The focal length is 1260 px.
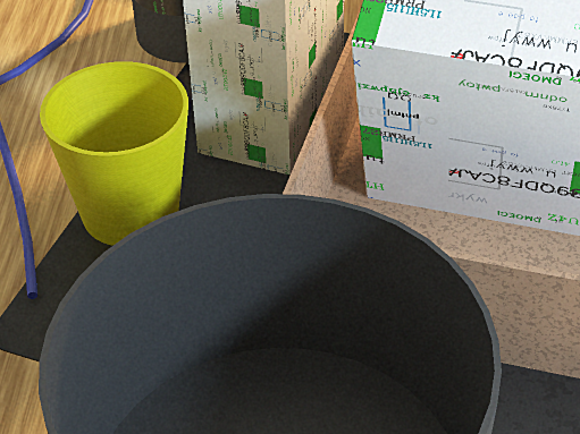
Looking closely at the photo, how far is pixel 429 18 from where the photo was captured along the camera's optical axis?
0.642m

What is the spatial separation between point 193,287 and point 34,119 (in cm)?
25.5

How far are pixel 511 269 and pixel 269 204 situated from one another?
5.01 inches

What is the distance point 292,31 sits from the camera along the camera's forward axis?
2.405ft

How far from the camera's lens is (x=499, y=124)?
0.670 meters

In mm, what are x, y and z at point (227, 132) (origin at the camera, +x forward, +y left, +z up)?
(794, 39, 53)

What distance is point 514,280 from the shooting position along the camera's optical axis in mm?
642

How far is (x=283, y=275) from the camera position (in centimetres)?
65.6

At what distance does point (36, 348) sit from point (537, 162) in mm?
295

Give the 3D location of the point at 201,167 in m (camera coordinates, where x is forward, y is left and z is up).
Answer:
(0.808, 0.056, 0.032)

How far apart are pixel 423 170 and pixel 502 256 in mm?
70

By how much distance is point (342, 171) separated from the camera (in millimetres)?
798

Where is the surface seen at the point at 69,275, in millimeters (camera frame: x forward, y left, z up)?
(743, 129, -35)

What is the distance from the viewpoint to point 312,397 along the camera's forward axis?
0.670 m

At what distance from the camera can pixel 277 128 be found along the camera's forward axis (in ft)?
2.547

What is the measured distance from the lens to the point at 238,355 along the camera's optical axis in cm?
69.2
